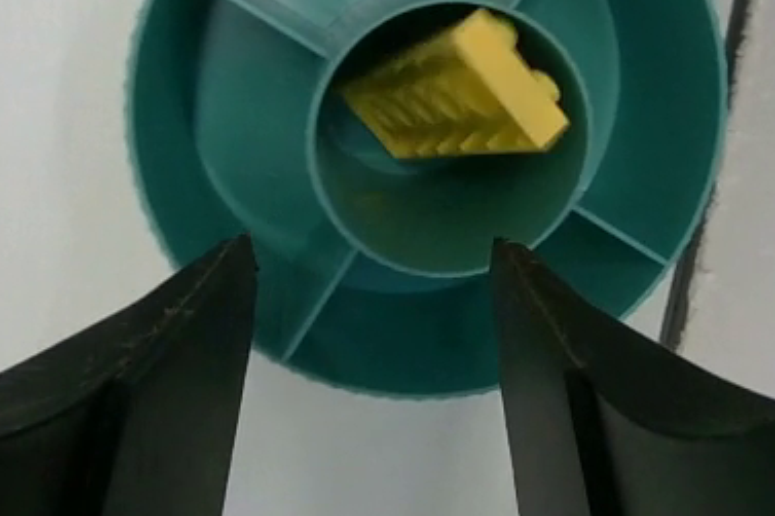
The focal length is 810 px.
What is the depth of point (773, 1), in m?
0.291
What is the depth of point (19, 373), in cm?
8.7
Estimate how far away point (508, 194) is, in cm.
20.3
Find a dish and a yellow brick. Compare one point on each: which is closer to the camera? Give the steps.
Dish: pixel (218, 105), depth ≈ 26.0 cm
Yellow brick: pixel (461, 91), depth ≈ 18.6 cm
Compare the depths: 18.6 < 26.0
Closer to the camera: yellow brick
